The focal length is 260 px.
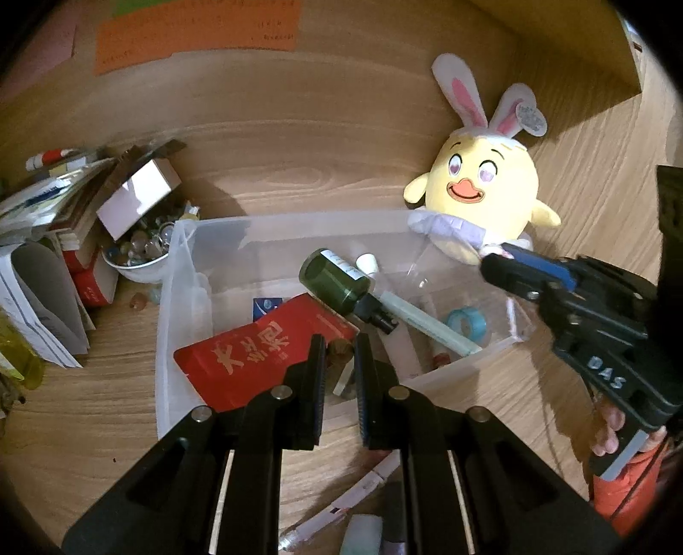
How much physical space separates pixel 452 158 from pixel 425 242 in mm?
113

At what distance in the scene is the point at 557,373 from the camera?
22.5 centimetres

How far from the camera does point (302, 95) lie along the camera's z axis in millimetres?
225

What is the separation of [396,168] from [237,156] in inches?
8.36

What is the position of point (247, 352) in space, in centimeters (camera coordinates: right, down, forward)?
(-5.7, 4.6, 14.7)

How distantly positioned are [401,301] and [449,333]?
5.1cm

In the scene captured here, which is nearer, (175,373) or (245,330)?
(175,373)

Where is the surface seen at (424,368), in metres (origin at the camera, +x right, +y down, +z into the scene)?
(0.072, 0.079, 0.209)

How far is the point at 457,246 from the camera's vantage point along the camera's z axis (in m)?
0.249

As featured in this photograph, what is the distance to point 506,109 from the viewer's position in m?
0.248

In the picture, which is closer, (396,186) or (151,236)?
(151,236)

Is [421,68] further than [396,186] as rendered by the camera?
No

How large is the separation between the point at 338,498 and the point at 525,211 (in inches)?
13.11

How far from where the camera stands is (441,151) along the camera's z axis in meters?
0.308

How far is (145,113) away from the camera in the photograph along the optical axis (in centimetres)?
16.4

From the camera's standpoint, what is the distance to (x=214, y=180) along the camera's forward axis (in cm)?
25.3

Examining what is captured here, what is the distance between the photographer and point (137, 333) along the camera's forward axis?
0.595ft

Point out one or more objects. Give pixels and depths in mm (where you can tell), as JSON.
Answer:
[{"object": "red packet", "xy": [252, 354], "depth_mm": 147}, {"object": "yellow bunny-eared plush", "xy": [482, 191], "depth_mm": 253}, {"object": "clear plastic bin", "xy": [179, 273]}, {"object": "white box", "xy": [136, 198], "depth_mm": 161}, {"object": "blue tape roll", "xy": [467, 322], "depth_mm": 217}, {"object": "dark green bottle", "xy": [337, 281], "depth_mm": 214}]
